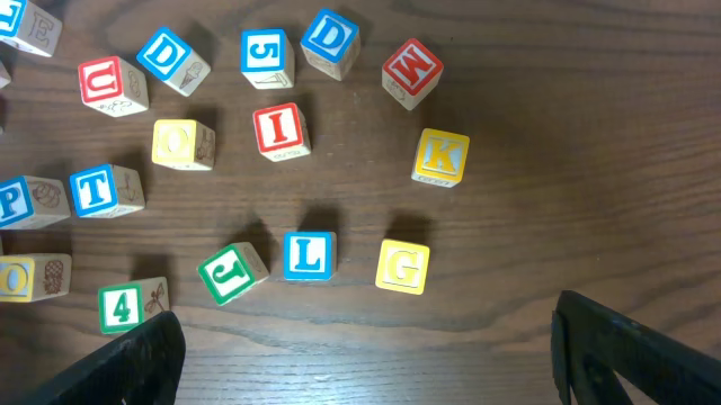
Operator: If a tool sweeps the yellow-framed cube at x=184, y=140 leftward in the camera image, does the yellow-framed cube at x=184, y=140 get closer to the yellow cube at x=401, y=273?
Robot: No.
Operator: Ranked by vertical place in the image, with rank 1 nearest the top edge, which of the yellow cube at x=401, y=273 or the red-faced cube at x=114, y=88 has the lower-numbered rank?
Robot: The red-faced cube.
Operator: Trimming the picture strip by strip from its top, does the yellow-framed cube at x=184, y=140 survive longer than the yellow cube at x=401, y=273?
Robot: No.
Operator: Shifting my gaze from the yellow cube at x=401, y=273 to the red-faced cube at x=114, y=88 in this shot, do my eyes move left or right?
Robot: Left.
